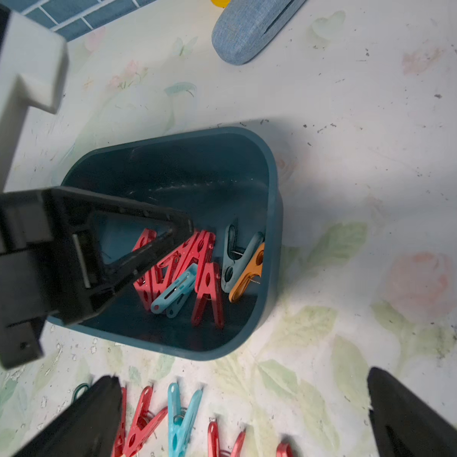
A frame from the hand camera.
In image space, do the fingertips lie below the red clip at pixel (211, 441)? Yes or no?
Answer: No.
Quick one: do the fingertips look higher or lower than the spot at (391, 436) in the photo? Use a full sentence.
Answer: In the photo, the fingertips appear higher than the spot at (391, 436).
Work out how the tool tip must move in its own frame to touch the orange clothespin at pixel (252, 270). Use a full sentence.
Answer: Using the gripper's own axes, the move from the fingertips to the orange clothespin at pixel (252, 270) is 12 millimeters to the right, 38 millimeters down and 127 millimeters forward.
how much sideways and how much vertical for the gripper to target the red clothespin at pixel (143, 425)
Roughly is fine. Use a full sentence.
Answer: To line the gripper up with the red clothespin at pixel (143, 425), it should move 89 millimeters to the left and 168 millimeters down.
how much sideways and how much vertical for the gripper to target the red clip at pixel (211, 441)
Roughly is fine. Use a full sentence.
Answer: To line the gripper up with the red clip at pixel (211, 441), it should move 21 millimeters to the left and 146 millimeters down.
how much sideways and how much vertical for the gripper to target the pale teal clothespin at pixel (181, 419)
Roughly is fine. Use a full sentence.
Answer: To line the gripper up with the pale teal clothespin at pixel (181, 419), it should move 50 millimeters to the left and 150 millimeters down.
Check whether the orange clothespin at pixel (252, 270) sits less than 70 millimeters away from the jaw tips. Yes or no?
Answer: No
